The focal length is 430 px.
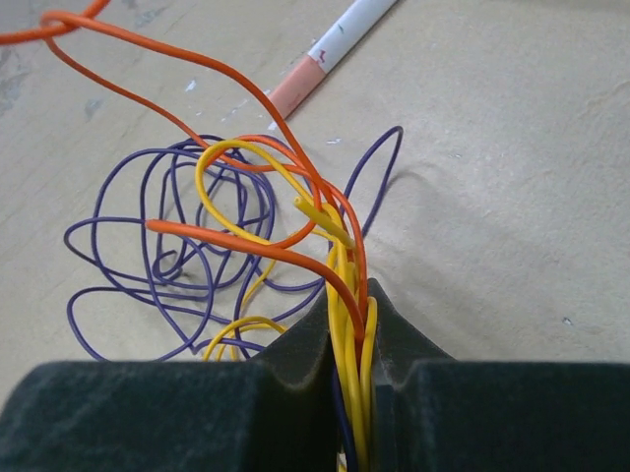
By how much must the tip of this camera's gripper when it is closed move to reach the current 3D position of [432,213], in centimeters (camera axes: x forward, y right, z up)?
(0.9, 3.1, 2.6)

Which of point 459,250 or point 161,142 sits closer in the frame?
point 459,250

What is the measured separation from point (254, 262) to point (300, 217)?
0.028 m

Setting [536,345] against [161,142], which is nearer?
[536,345]

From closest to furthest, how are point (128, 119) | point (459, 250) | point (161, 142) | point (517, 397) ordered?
point (517, 397) < point (459, 250) < point (161, 142) < point (128, 119)

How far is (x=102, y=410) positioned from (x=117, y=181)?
246 mm

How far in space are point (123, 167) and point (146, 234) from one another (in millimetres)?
53

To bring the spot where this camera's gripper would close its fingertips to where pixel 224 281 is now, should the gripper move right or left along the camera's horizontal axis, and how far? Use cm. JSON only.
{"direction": "left", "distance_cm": 5.3}

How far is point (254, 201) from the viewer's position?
20.1cm

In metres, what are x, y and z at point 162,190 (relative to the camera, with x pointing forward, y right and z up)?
(0.233, -0.079, 0.024)

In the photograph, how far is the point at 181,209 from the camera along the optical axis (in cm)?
22.3

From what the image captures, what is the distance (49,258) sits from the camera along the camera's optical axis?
0.862ft

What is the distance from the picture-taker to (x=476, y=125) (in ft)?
0.526

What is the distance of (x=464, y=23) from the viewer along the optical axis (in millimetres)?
178

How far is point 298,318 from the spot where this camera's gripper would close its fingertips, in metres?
0.034

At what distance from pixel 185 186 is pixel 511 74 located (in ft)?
0.532

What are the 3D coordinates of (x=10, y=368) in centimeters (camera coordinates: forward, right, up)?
(24.9, -16.6, -7.3)

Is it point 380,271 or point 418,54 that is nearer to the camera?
point 380,271

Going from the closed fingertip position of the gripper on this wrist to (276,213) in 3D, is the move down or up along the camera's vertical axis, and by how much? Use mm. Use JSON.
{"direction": "up", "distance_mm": 27}

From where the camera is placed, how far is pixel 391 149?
0.576 feet

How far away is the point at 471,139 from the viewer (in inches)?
6.29

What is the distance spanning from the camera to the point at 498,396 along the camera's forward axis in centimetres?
3.1

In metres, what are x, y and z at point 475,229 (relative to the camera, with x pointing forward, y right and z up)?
(0.148, 0.057, 0.002)

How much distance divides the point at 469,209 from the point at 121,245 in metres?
0.180

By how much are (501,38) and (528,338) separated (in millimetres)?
119

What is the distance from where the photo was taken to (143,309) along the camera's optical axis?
21.5 cm

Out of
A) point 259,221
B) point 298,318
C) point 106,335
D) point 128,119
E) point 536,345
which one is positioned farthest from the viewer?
point 128,119
